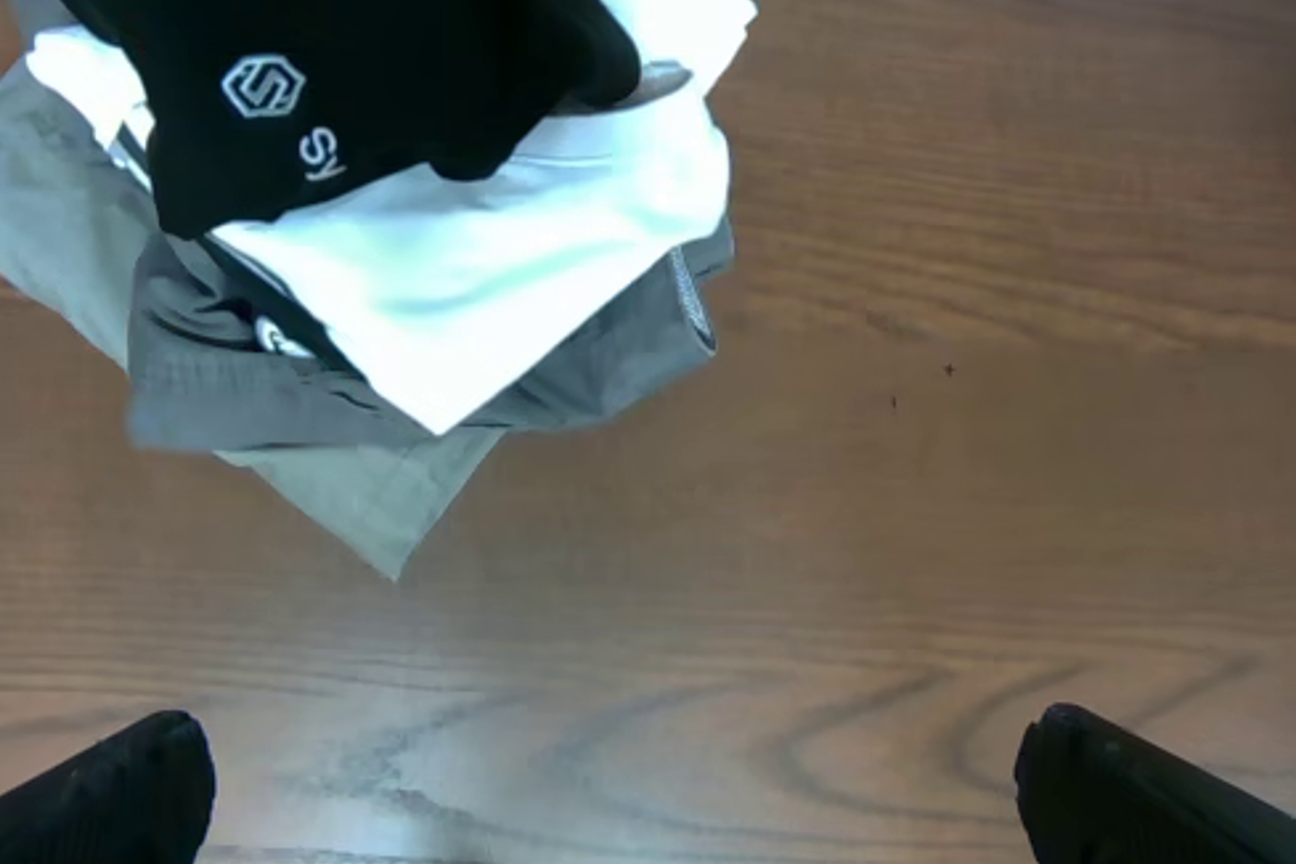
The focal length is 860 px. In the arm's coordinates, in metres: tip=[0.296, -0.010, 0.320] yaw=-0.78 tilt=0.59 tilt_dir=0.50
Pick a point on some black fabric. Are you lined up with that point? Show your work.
Black fabric: pixel (390, 72)
Where the gripper would land: (487, 586)
Offset right in the image ≈ -0.042 m
Offset up in the image ≈ 0.164 m
Image right, in the arm's axes = (cos(yaw), sin(yaw)) = (cos(-0.78), sin(-0.78)) = (0.711, -0.703)
Image up, in the arm's axes = (-sin(yaw), cos(yaw)) = (0.703, 0.711)
Move = offset right × image right + offset up × image up = -0.042 × (0.711, -0.703) + 0.164 × (0.703, 0.711) = (0.085, 0.146) m
New position = tip + move = (0.296, -0.010) + (0.085, 0.146) = (0.381, 0.136) m
Distance to move = √(0.085² + 0.146²) = 0.169 m
Lined up (within 0.02 m)? 0.169 ≥ 0.02, so no
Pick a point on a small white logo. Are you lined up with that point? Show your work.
Small white logo: pixel (261, 80)
Where the gripper would land: (487, 586)
Offset right in the image ≈ -0.077 m
Offset up in the image ≈ 0.155 m
Image right, in the arm's axes = (cos(yaw), sin(yaw)) = (cos(-0.78), sin(-0.78)) = (0.711, -0.703)
Image up, in the arm's axes = (-sin(yaw), cos(yaw)) = (0.703, 0.711)
Move = offset right × image right + offset up × image up = -0.077 × (0.711, -0.703) + 0.155 × (0.703, 0.711) = (0.054, 0.164) m
New position = tip + move = (0.296, -0.010) + (0.054, 0.164) = (0.350, 0.154) m
Distance to move = √(0.054² + 0.164²) = 0.173 m
Lined up (within 0.02 m)? 0.173 ≥ 0.02, so no
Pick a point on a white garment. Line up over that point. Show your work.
White garment: pixel (449, 274)
Where the gripper would land: (487, 586)
Offset right in the image ≈ -0.022 m
Offset up in the image ≈ 0.120 m
Image right, in the arm's axes = (cos(yaw), sin(yaw)) = (cos(-0.78), sin(-0.78)) = (0.711, -0.703)
Image up, in the arm's axes = (-sin(yaw), cos(yaw)) = (0.703, 0.711)
Move = offset right × image right + offset up × image up = -0.022 × (0.711, -0.703) + 0.120 × (0.703, 0.711) = (0.069, 0.101) m
New position = tip + move = (0.296, -0.010) + (0.069, 0.101) = (0.365, 0.091) m
Distance to move = √(0.069² + 0.101²) = 0.122 m
Lined up before the move (within 0.02 m)? 0.122 ≥ 0.02, so no
